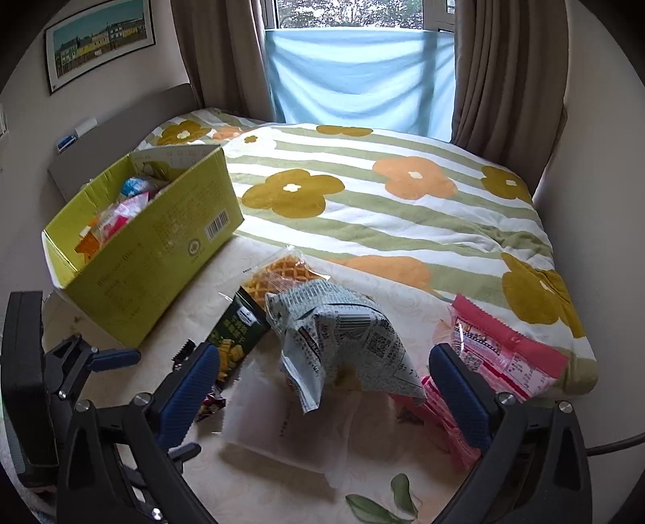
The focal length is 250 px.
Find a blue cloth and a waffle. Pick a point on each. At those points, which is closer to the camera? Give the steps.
Blue cloth: at (386, 79), depth ≈ 100.0 cm
Waffle: at (287, 271), depth ≈ 26.0 cm
Compare the depths: 26.0 < 100.0
Closer: waffle
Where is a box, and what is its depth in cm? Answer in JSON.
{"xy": [133, 279], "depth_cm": 19.5}
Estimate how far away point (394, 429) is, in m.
0.178
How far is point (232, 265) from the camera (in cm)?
30.2
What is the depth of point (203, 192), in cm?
25.2
